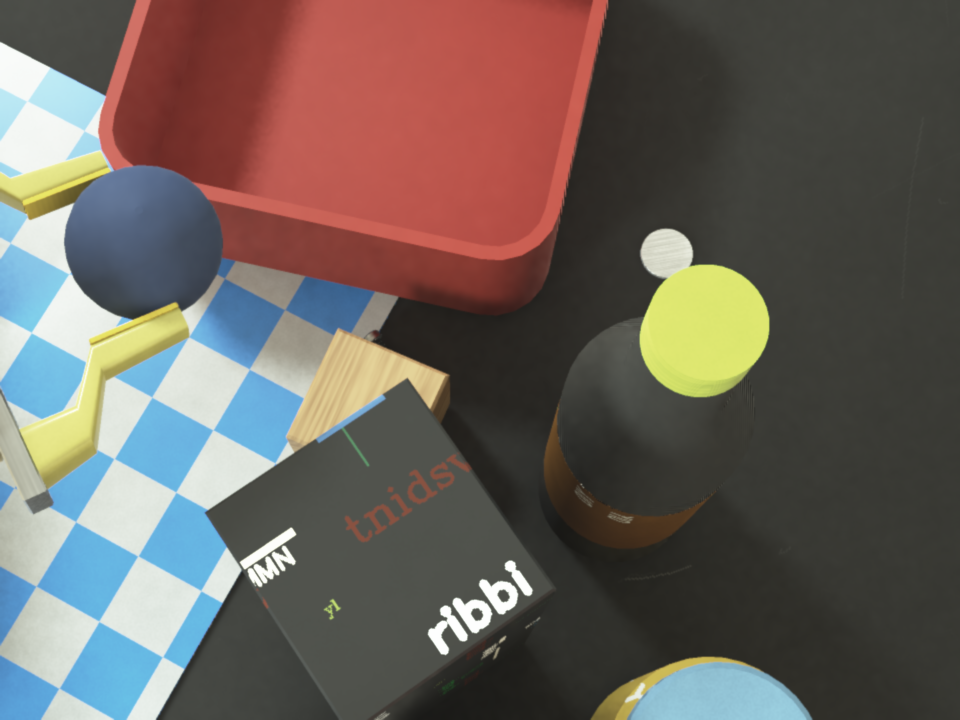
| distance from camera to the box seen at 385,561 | 37.9 cm |
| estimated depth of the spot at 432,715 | 55.6 cm |
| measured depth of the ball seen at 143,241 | 35.2 cm |
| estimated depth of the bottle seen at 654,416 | 39.8 cm |
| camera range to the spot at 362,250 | 55.0 cm |
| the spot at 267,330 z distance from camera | 59.3 cm |
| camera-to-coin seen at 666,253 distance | 60.4 cm |
